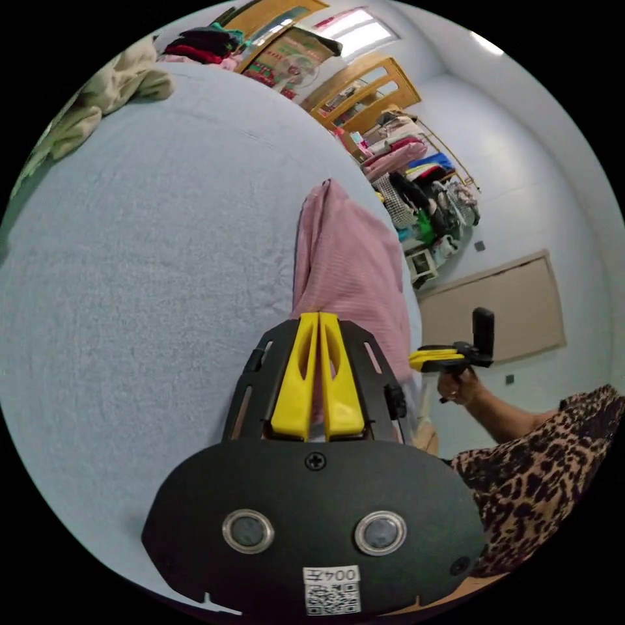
**How much more depth does the surface at (x=413, y=198) have than the surface at (x=150, y=311)? Roughly is fine.**
about 1183 mm

**The surface at (x=252, y=333) or the surface at (x=197, y=431): which one is farther away from the camera?**
the surface at (x=252, y=333)

**Let me know the depth of the surface at (x=450, y=217). Roughly is fine.**
about 1406 mm

